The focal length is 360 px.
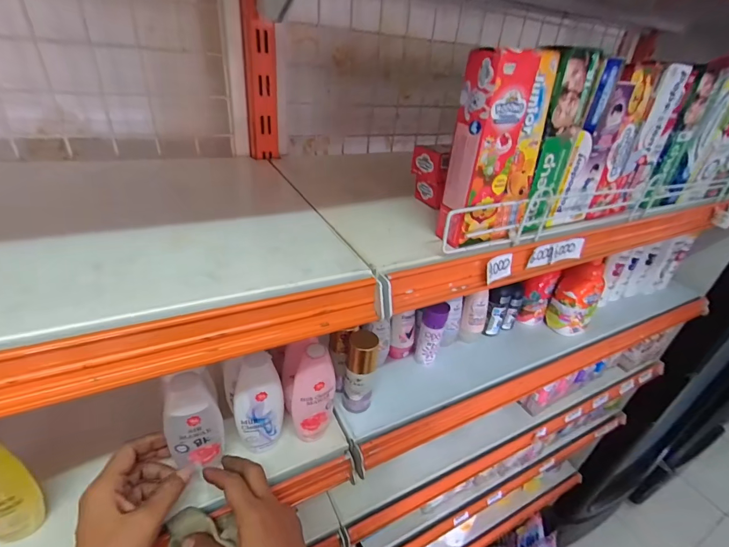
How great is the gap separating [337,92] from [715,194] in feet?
2.181

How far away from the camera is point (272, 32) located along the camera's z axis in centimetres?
46.8

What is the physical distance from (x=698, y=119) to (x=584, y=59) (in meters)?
0.269

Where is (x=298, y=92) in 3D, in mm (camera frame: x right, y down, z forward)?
(-125, -340, 684)

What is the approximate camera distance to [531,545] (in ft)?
4.365

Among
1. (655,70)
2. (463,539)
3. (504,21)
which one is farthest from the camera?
(463,539)

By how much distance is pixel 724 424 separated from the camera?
6.059 feet

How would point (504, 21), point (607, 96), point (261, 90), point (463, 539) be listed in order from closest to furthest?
point (607, 96) < point (261, 90) < point (504, 21) < point (463, 539)

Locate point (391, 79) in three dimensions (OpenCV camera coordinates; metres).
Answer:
(0.056, -0.411, 0.772)

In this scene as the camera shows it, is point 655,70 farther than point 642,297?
No

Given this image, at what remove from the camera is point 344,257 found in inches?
12.16

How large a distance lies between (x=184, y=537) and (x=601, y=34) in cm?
113.5

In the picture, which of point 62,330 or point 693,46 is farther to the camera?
point 693,46

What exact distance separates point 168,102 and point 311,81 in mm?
251

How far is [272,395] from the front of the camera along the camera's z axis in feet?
1.243

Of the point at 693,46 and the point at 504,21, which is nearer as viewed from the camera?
the point at 504,21

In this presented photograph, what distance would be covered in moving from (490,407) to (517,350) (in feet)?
0.517

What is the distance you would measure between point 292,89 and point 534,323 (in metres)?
0.617

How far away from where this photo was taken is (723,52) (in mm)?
730

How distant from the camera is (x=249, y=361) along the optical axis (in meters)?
0.350

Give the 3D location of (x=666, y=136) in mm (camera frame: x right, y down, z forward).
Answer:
(374, -169, 450)

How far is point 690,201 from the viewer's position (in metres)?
0.562

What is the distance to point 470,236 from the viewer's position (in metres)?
0.347
